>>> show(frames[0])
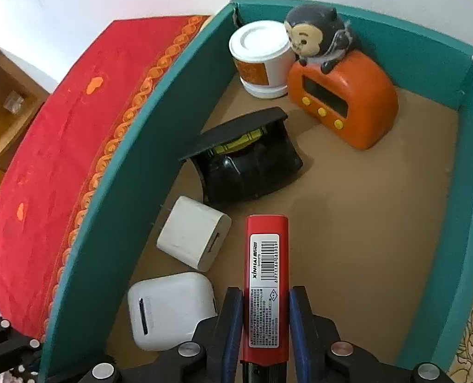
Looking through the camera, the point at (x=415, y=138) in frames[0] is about 161mm away.
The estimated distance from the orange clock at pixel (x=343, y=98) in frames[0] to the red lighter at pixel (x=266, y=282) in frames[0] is 105mm.
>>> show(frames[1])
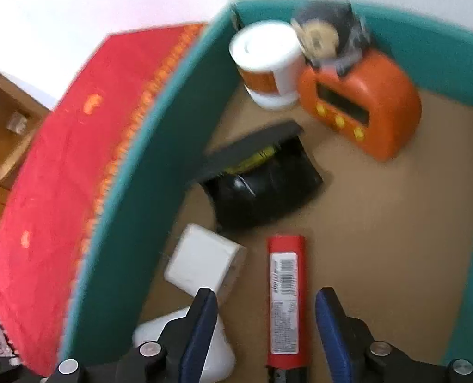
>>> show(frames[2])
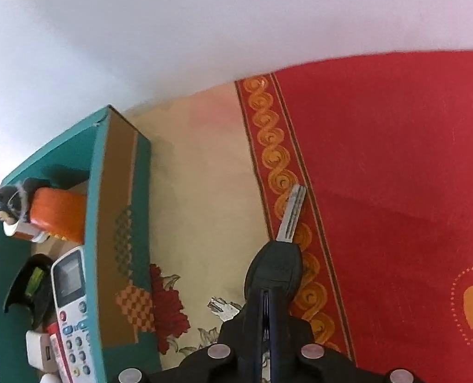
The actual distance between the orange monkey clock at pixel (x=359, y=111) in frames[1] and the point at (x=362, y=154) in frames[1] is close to 33mm.
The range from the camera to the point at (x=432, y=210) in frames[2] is 115mm.
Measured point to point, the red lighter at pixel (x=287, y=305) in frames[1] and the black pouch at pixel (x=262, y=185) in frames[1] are 69mm apart.
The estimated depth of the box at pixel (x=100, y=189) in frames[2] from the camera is 154mm.
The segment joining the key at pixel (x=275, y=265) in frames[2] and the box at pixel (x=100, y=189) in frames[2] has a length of 107mm.
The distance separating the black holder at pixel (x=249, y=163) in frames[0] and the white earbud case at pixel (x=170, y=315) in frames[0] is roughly 104mm.
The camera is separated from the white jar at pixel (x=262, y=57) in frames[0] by 162mm.
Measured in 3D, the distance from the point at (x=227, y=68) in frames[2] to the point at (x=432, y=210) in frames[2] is 168mm.
